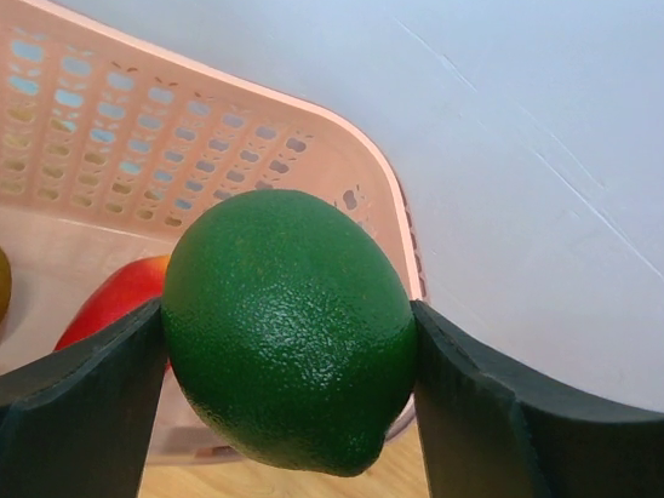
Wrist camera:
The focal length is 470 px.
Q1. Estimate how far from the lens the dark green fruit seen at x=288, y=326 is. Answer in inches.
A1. 4.2 inches

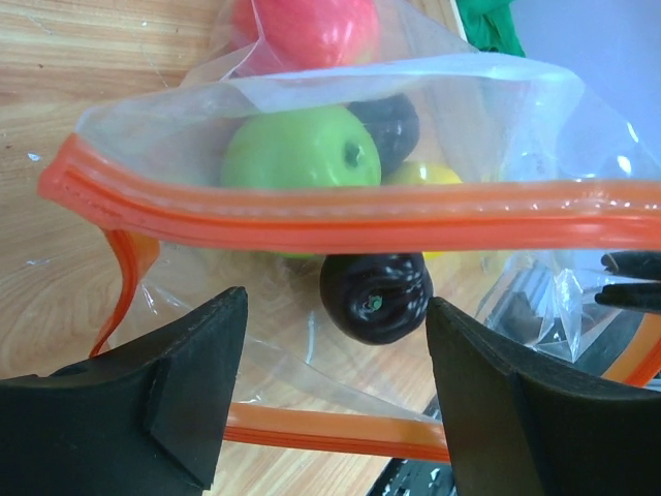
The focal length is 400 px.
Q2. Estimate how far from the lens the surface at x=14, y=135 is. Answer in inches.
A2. 5.8 inches

